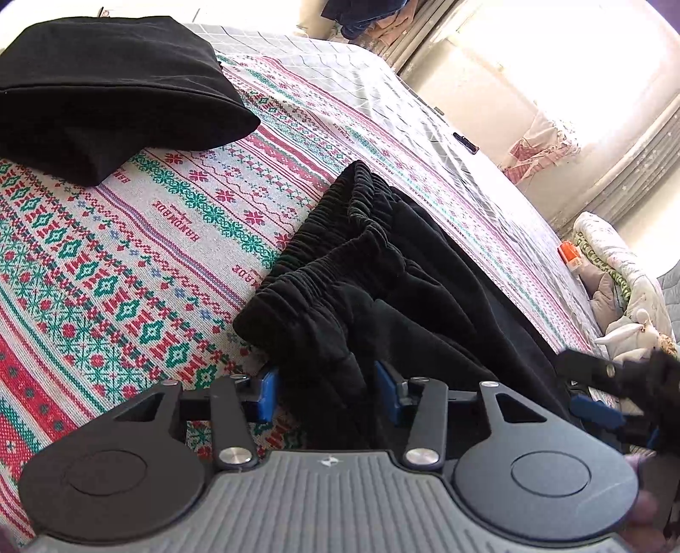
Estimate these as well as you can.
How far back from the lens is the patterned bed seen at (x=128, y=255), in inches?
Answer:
5.8 inches
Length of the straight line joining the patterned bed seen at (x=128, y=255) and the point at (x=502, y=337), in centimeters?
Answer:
26.9 centimeters
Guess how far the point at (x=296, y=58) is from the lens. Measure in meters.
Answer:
0.576 meters
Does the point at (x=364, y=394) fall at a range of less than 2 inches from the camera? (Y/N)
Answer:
N
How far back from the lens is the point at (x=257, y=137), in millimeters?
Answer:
285 millimeters
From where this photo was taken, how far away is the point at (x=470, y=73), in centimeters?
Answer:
173.6 centimeters
